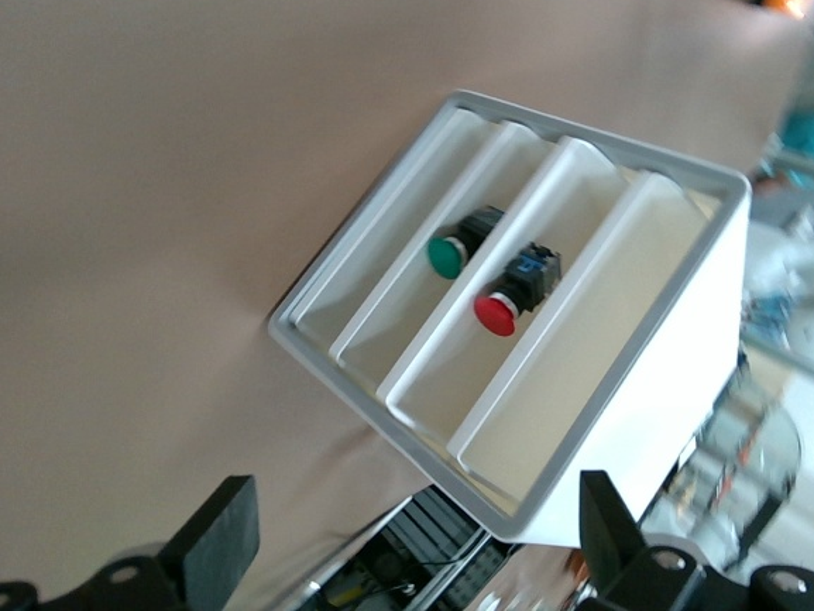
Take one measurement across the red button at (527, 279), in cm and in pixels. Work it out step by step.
True span ≈ 8.3 cm
Endpoints: (484, 324), (554, 252)
Apparent span = √((554 − 484)² + (324 − 252)²) = 100 px
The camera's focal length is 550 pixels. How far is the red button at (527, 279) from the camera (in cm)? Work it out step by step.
Depth = focal length × true span / apparent span = 550 × 8.3 / 100 = 45.6 cm
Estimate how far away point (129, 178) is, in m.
0.356
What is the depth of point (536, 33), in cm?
57.2
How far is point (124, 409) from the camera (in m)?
0.428
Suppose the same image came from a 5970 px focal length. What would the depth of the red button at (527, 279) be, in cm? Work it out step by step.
Depth = focal length × true span / apparent span = 5970 × 8.3 / 100 = 495.5 cm
